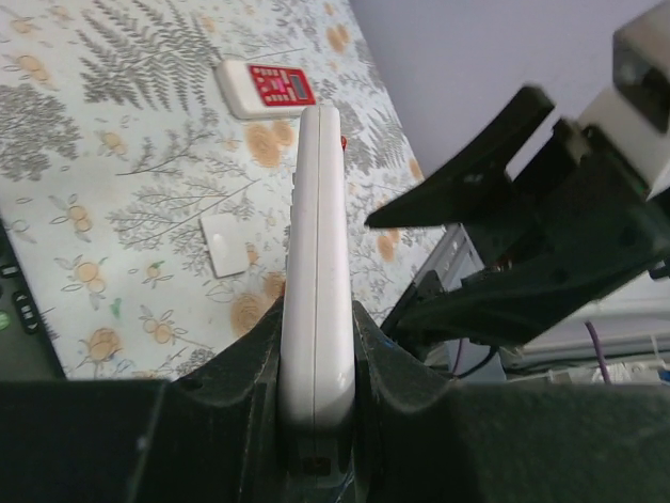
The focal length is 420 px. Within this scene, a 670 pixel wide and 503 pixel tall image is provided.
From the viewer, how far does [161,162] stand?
306 millimetres

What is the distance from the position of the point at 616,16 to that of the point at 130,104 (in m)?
0.633

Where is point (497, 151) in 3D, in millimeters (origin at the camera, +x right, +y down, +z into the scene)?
(93, -57, 241)

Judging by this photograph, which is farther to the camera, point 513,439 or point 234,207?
point 234,207

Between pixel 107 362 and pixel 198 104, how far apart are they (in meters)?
0.222

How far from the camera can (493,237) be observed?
10.60 inches

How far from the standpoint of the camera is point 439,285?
2.090ft

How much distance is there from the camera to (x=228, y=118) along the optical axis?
1.238ft

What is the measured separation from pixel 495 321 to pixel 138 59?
31.2 centimetres

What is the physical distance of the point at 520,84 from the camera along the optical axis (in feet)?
2.147

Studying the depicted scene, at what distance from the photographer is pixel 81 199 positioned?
252mm

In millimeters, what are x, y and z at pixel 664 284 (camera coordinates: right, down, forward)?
(365, 37, 468)

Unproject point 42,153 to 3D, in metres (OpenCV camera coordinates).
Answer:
(-0.172, -0.058, 0.240)

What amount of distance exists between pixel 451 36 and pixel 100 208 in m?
0.616

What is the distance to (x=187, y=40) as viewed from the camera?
0.361 m

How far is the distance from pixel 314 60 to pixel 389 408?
0.539m

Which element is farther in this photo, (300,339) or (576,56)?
(576,56)

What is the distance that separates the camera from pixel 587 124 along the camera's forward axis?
227 millimetres

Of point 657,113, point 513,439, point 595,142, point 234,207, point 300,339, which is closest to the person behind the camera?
point 513,439

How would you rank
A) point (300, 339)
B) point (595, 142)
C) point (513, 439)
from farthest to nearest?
point (595, 142) > point (300, 339) > point (513, 439)

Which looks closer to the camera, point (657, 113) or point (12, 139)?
point (657, 113)

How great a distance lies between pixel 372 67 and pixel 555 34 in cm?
26.8

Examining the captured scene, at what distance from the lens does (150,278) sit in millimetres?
275
